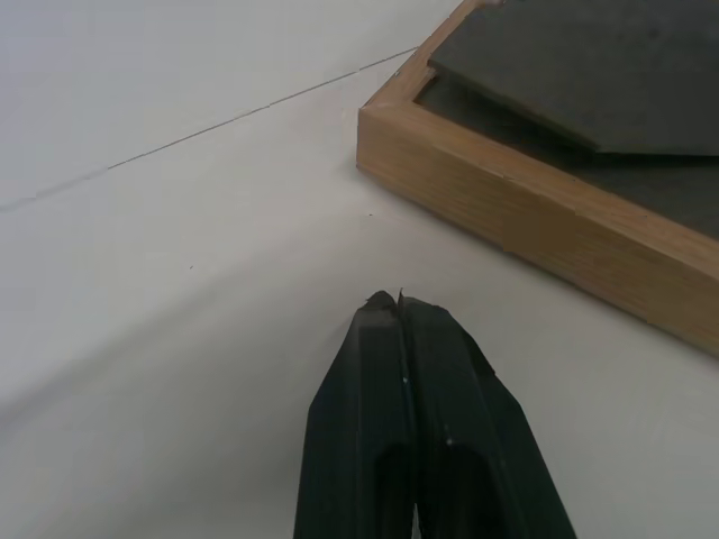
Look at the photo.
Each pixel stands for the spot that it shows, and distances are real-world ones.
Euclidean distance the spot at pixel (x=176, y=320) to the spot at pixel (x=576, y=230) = 90 mm
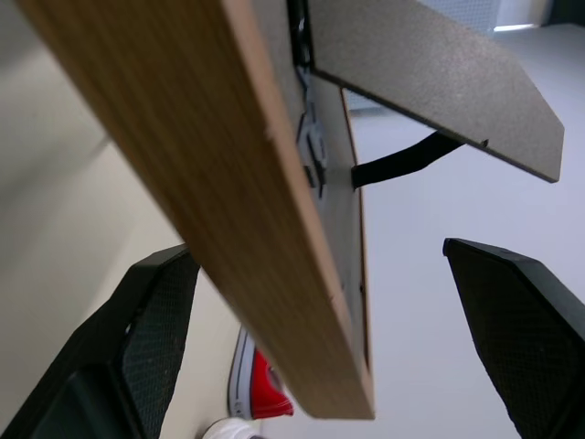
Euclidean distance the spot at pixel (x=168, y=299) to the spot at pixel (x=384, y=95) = 63 mm
